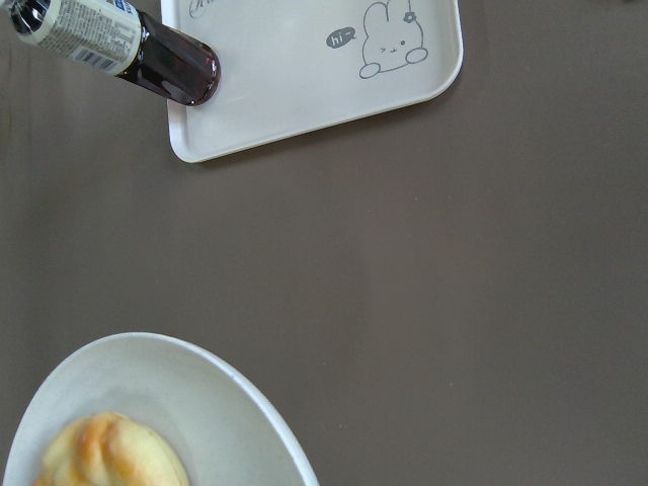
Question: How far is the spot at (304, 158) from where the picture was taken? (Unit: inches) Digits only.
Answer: 16.8

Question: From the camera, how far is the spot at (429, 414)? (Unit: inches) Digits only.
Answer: 14.4

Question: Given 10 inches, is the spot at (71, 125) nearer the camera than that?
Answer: Nope.

